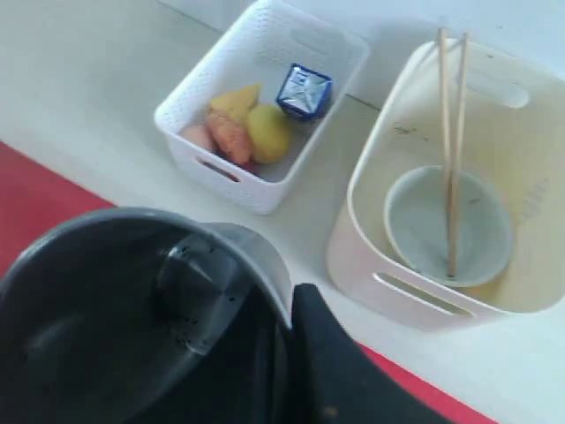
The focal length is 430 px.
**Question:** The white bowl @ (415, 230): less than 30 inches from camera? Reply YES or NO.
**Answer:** YES

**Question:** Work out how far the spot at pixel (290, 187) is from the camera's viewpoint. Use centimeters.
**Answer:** 47.1 centimeters

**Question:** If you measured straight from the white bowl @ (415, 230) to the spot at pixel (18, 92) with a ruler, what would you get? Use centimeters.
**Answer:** 48.2 centimeters

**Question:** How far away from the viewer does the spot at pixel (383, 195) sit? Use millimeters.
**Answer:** 500 millimeters

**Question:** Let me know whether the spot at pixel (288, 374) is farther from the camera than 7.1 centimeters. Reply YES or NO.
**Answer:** YES

